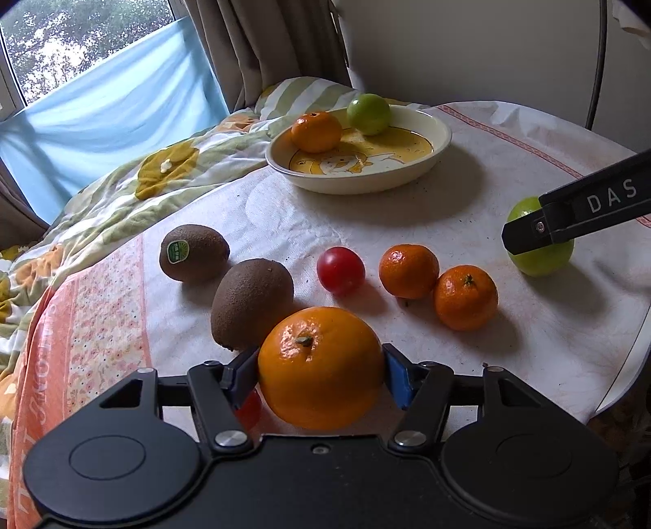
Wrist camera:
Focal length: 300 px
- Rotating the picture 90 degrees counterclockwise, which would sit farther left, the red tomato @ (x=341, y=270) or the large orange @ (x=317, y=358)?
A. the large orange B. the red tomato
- B. the red tomato
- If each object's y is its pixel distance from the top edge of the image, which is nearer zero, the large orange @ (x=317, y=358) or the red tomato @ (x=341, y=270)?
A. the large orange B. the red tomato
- B. the red tomato
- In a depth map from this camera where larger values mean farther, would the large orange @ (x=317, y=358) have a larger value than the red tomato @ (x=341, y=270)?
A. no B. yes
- A. no
